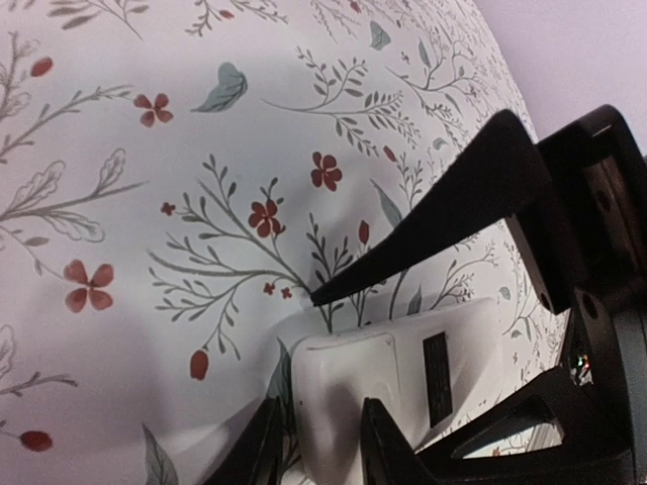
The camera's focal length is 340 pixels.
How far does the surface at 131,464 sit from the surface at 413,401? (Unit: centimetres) 9.7 centimetres
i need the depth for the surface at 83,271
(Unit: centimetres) 7.1 centimetres
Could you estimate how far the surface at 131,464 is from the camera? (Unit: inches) 2.6 inches
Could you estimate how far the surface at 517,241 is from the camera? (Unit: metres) 0.121 metres
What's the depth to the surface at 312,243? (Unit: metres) 0.121 metres
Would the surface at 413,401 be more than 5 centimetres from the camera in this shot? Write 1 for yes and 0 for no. 1
